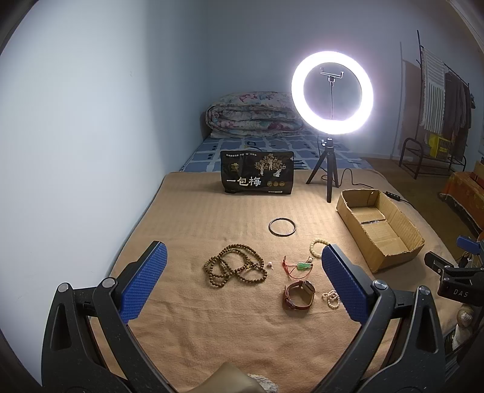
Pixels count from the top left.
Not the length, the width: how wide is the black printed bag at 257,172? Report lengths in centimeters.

13.2 centimeters

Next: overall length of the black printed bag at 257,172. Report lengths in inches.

9.4 inches

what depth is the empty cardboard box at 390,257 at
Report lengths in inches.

10.8 inches

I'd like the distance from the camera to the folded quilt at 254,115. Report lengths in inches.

48.6 inches

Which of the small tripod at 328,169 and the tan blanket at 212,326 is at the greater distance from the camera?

the small tripod

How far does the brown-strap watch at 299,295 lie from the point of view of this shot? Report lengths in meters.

0.304 meters

